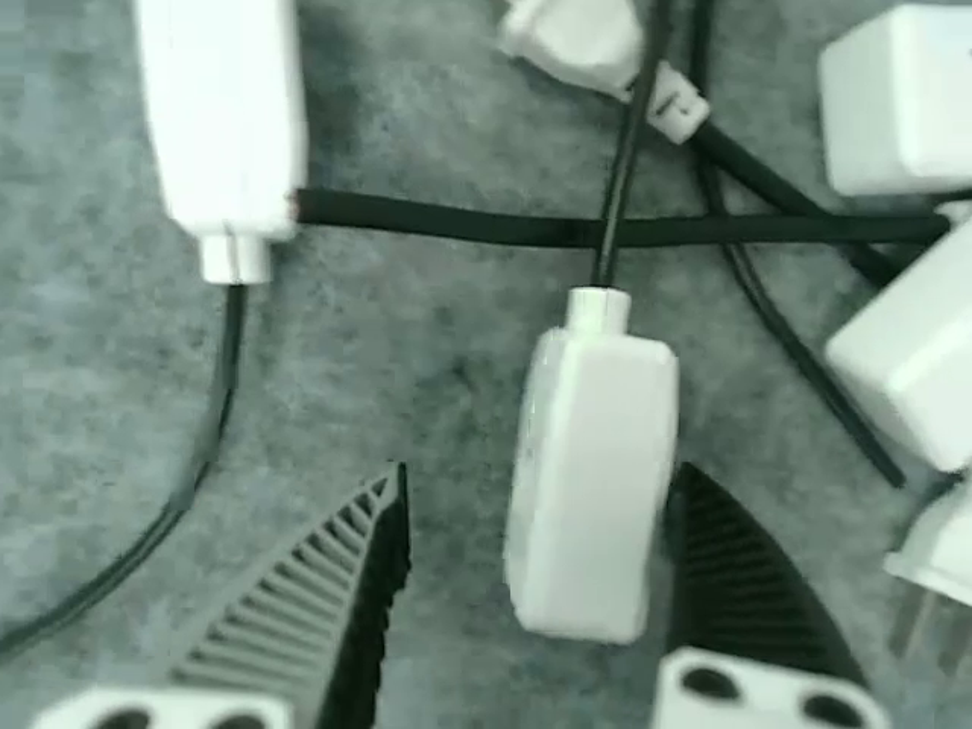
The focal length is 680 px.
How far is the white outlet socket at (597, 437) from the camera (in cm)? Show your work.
Real size ≈ 5.8 cm
Opposite edges: (571, 639), (616, 291)
Size in the image = √((616 - 571)² + (639 - 291)²) = 351 px
Depth = focal length · real size / size in the image = 680 · 5.8 / 351 = 11.2 cm
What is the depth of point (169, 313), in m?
0.12
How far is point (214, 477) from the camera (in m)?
0.13
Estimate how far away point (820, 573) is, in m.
0.15
